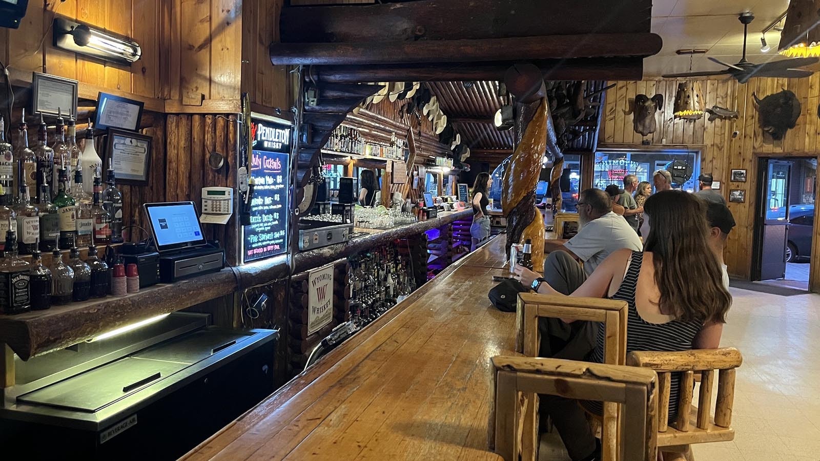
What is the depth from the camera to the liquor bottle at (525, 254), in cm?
341.8
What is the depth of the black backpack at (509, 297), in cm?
321.3
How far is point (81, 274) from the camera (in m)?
2.44
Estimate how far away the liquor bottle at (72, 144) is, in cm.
276.4
